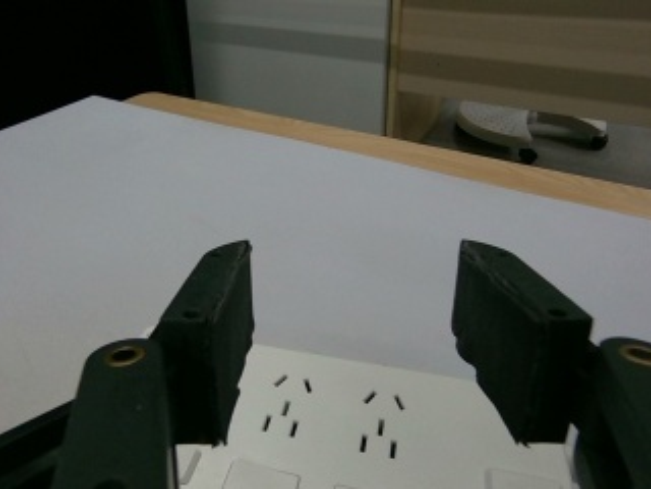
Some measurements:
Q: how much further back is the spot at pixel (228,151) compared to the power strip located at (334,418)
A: 0.283 m.
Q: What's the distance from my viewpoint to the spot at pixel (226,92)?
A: 1.695 m.
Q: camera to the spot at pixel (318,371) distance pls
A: 0.220 m.
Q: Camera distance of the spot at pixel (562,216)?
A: 0.366 m.
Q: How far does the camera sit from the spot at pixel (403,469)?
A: 0.181 m.
